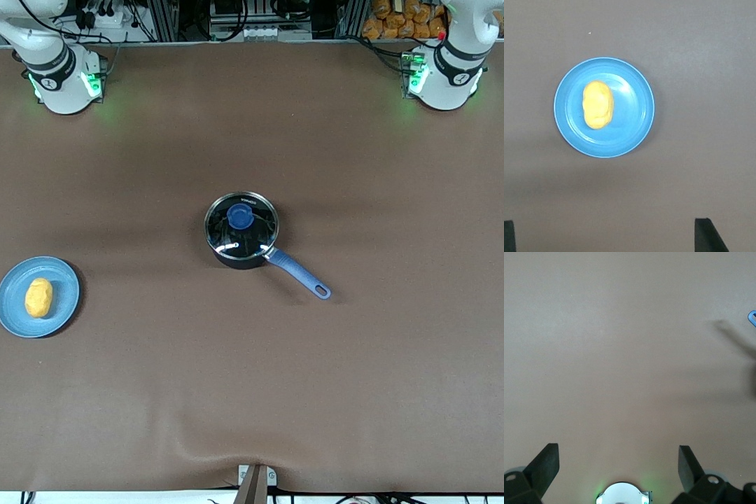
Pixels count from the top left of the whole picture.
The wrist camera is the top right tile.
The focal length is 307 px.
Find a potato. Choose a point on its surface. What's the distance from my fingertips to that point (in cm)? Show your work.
Where the fingertips would meet: at (605, 224), depth ≈ 16.4 cm
Potato: at (599, 105), depth ≈ 56.2 cm
Forward = object depth − fingertip depth = 56.2 − 16.4 = 39.8 cm
Right of the fingertips ≈ -3.7 cm
Down from the fingertips ≈ -7.4 cm
Distance = √(forward² + right² + down²) = √(39.8² + (-3.7)² + (-7.4)²) = 40.7 cm
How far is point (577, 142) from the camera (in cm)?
61.4
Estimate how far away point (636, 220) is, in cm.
63.8
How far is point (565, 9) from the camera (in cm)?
61.1
